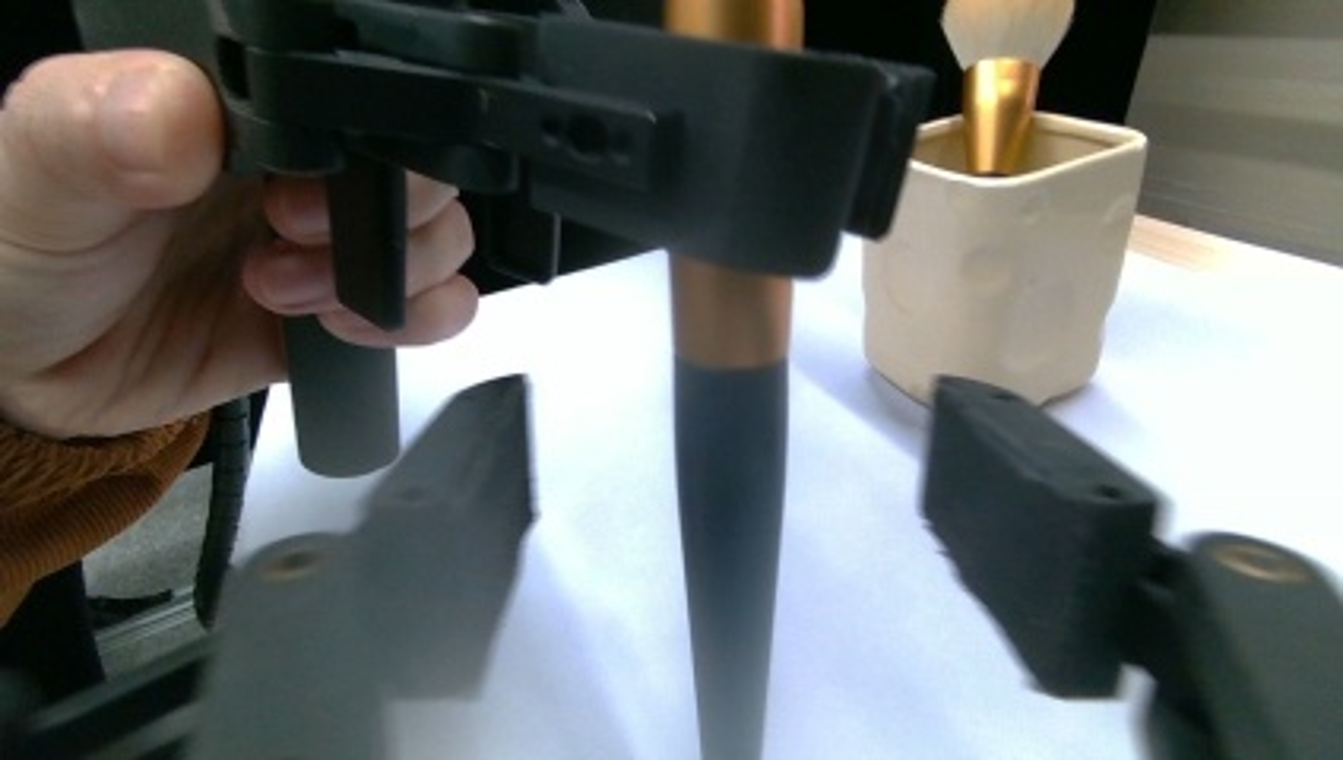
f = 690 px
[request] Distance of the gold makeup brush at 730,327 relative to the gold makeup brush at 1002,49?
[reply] 26.3 cm.
